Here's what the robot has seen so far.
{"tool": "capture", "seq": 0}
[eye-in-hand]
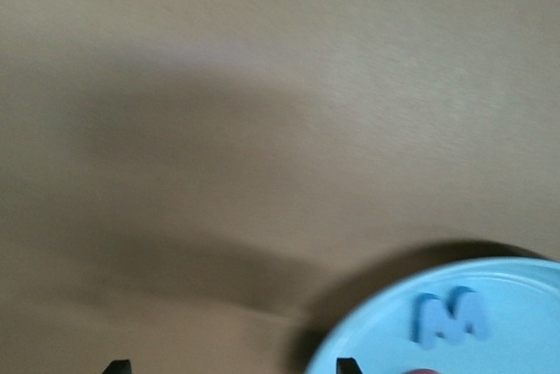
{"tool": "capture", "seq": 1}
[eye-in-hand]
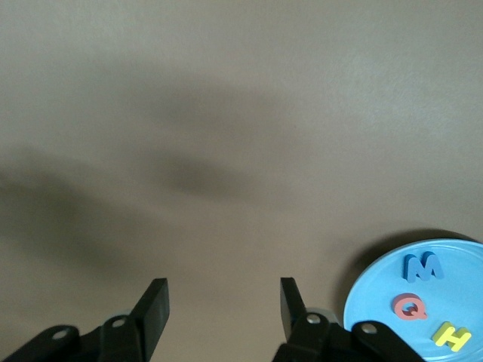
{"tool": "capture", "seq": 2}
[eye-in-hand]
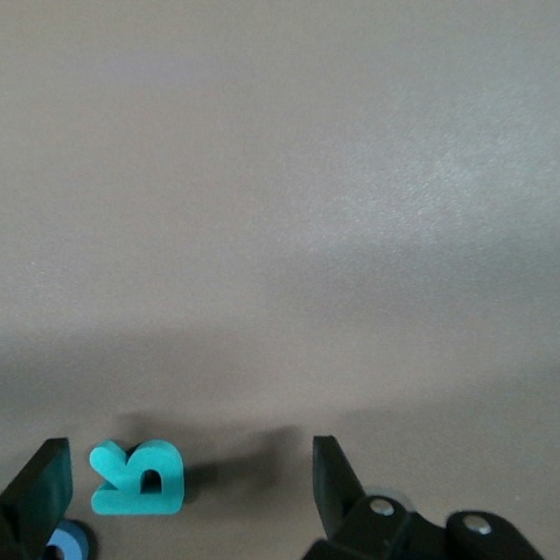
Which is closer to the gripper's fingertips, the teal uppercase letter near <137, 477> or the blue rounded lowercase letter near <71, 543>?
teal uppercase letter

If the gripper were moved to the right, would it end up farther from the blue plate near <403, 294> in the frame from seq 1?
No

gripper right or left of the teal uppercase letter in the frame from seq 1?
left

